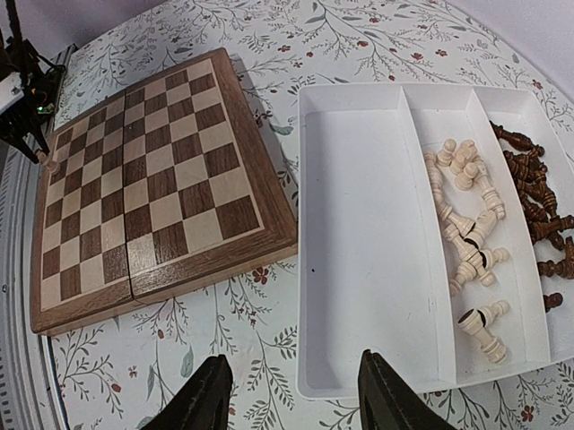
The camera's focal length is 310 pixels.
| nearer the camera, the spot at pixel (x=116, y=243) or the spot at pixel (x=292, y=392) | The spot at pixel (x=292, y=392). |
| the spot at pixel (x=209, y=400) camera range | 7 cm. |
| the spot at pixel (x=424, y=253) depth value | 23 cm. |
